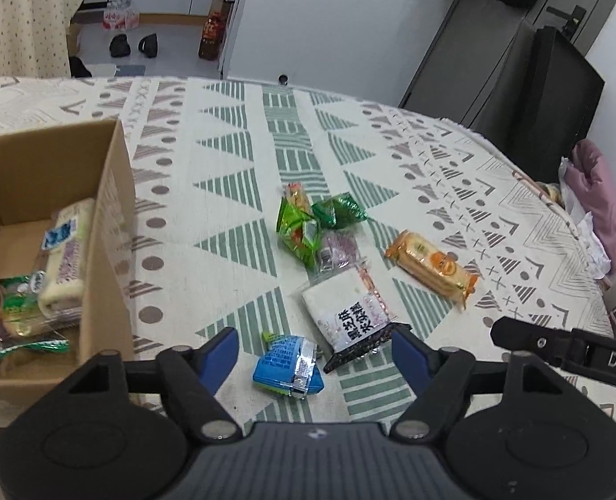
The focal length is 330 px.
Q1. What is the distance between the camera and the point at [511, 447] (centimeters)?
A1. 5 cm

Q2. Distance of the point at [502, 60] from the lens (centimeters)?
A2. 97 cm

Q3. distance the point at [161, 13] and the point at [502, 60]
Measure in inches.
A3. 90 in

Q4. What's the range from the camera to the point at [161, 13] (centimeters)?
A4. 182 cm

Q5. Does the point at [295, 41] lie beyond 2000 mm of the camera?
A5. no

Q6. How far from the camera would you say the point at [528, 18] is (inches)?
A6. 32 in

